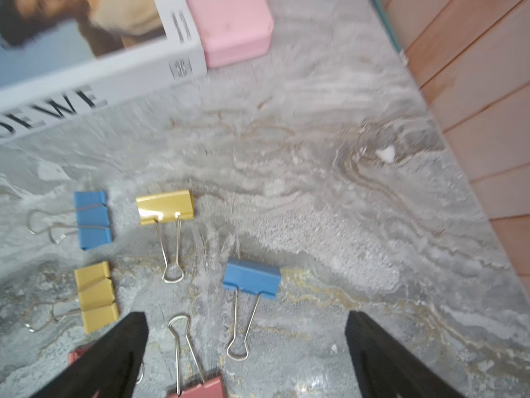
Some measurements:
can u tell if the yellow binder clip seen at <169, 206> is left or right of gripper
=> Left.
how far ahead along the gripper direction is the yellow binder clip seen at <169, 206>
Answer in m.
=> 0.126 m.
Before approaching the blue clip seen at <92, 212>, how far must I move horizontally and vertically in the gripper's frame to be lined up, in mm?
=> 153 mm to the left; 21 mm down.
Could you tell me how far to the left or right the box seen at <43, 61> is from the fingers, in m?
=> 0.200 m to the left.
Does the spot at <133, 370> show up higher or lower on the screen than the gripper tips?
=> Lower.
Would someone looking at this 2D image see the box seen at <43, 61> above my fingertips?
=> Yes.
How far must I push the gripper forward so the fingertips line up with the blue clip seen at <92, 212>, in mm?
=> 123 mm.
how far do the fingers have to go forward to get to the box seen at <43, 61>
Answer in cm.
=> 18.2 cm.
